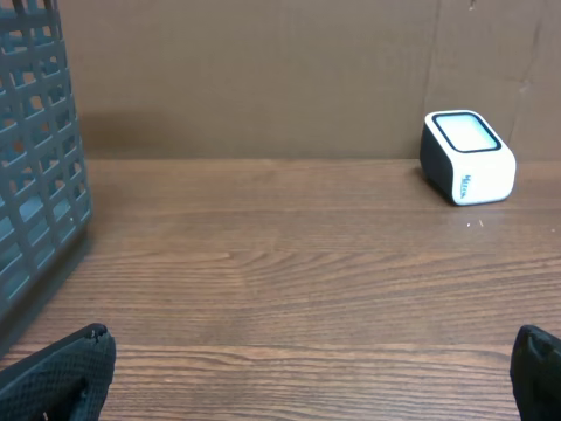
* **the spot at pixel (198, 284) or the spot at pixel (279, 68) farther away:** the spot at pixel (279, 68)
* **the spot at pixel (198, 284) to the spot at pixel (269, 248) straight line:** 8.4 cm
* **the spot at pixel (112, 41) distance to camera:** 57.3 cm
* **the spot at pixel (269, 248) z distance from camera:** 40.9 cm
* **camera proximity the spot at pixel (326, 366) vs the spot at pixel (292, 190):** the spot at pixel (326, 366)
* **the spot at pixel (338, 167) z-depth:** 58.3 cm
* **distance the spot at pixel (279, 68) to the spot at pixel (338, 167):** 17.2 cm
